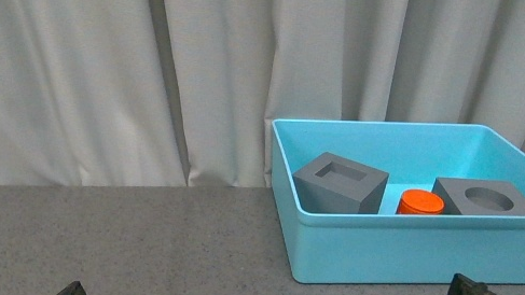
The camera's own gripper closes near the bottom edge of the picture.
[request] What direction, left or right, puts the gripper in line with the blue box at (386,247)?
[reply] For the blue box at (386,247), it's right.
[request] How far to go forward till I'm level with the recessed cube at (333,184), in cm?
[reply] 37.1 centimetres forward.
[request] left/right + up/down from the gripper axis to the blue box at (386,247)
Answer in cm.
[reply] To center the blue box at (386,247) on the tool axis, the gripper moves 16.2 centimetres right and 18.6 centimetres down.
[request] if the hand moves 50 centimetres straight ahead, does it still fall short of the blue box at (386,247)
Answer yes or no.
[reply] no
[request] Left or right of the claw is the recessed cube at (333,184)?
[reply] Confirmed: right.
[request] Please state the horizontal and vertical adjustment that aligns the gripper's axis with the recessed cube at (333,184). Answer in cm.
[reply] It's 12.1 centimetres right and 15.5 centimetres down in the gripper's frame.
